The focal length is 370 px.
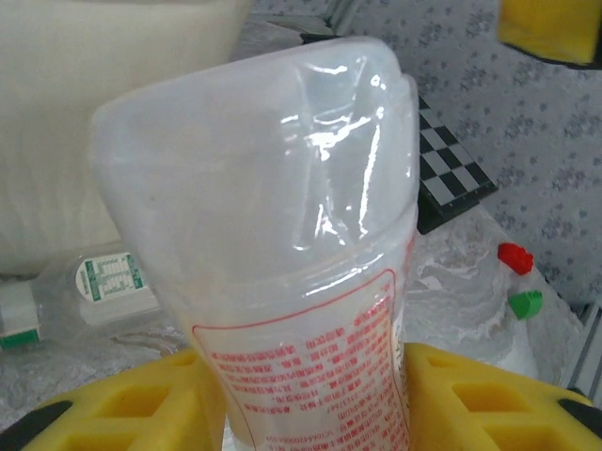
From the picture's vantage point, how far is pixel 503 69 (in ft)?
1.98

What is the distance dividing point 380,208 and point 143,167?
4.2 cm

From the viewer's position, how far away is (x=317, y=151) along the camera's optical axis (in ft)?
0.20

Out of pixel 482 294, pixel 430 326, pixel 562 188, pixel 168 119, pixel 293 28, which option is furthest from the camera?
pixel 293 28

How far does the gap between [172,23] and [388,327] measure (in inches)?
5.81

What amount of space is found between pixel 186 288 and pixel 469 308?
0.48 m

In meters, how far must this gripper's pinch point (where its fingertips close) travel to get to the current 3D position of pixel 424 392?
0.03

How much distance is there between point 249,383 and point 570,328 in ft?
2.12

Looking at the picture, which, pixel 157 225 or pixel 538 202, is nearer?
pixel 157 225

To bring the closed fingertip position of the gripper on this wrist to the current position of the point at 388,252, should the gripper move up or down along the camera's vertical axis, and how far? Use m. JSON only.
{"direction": "up", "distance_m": 0.030}

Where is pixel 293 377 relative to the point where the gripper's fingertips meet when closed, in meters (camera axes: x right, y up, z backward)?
(-0.004, 0.009, 0.029)

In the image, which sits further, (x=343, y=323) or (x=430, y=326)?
(x=430, y=326)

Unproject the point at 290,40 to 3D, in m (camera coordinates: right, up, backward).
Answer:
(-0.026, 0.315, -0.624)

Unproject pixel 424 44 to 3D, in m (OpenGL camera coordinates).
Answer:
(0.221, 0.337, -0.679)

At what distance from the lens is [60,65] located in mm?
138

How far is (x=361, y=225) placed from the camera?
0.07m

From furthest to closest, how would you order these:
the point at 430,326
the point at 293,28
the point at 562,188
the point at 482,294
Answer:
the point at 293,28, the point at 562,188, the point at 482,294, the point at 430,326

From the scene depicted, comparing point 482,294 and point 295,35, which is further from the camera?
point 295,35

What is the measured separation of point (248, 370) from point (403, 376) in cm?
3.5

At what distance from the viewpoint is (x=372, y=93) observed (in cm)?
6.6

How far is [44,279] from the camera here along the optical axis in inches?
9.64

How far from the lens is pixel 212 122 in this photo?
0.191 ft

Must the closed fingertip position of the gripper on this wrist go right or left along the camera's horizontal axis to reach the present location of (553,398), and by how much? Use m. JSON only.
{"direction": "right", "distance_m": 0.041}

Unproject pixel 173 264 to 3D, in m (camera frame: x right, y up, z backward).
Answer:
(-0.023, -0.007, -0.064)

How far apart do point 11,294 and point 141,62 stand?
0.18 metres

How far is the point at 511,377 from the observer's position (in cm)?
7.0

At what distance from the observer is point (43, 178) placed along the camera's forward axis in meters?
0.20
